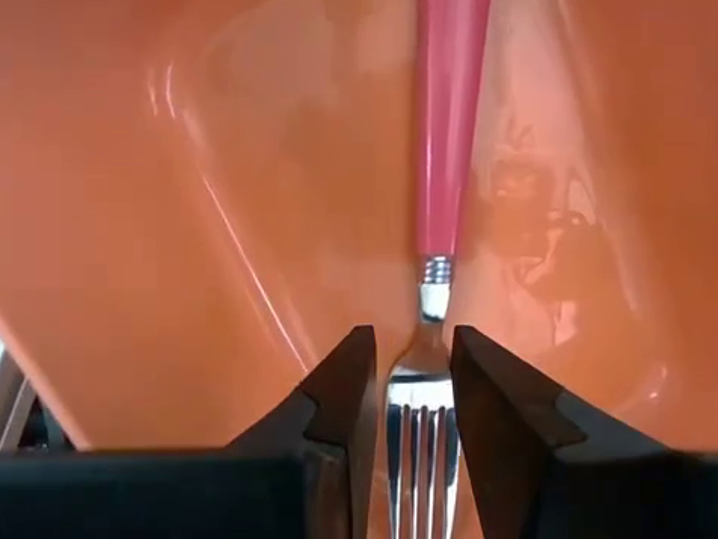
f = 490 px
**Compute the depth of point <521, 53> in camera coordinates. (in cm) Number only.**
13.6

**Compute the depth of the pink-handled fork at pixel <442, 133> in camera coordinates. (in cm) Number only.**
13.1

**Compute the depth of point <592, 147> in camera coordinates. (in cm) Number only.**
14.2

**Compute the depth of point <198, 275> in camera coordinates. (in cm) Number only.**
14.8

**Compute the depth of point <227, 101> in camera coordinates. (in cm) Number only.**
14.8

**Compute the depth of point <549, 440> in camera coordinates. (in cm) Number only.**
6.0

